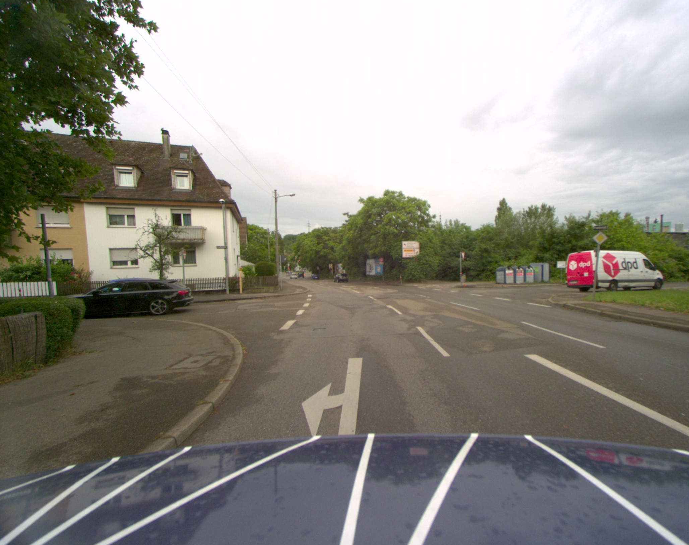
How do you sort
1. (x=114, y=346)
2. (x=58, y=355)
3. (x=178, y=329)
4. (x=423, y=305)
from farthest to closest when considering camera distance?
(x=423, y=305) → (x=178, y=329) → (x=114, y=346) → (x=58, y=355)

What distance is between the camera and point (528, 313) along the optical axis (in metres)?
11.2

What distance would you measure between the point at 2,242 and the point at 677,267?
156ft

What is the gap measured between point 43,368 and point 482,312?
12.2 meters

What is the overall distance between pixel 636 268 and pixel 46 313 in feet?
85.7

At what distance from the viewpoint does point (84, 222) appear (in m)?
22.6

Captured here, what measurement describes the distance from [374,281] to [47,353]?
37.6 m

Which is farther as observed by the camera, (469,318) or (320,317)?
(320,317)

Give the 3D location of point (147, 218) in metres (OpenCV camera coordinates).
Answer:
(-13.84, -3.81, 23.49)

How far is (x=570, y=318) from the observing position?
32.6ft

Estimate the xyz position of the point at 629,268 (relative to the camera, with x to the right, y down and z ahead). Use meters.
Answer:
(17.88, -0.24, 17.46)

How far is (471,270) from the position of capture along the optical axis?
36496 mm

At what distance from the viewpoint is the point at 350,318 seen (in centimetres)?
1138

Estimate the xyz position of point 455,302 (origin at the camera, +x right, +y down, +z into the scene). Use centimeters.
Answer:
(589, 157, 1538)

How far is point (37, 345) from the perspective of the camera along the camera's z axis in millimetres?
5300

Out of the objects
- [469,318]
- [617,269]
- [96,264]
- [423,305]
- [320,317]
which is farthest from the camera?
[96,264]

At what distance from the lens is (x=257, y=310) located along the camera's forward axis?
14317mm

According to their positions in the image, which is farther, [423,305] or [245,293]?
[245,293]

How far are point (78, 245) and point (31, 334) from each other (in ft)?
71.7

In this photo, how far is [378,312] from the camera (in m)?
12.8

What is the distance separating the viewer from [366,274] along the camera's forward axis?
51.4 metres

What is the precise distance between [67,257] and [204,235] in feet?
27.8

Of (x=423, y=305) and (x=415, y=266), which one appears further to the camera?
(x=415, y=266)
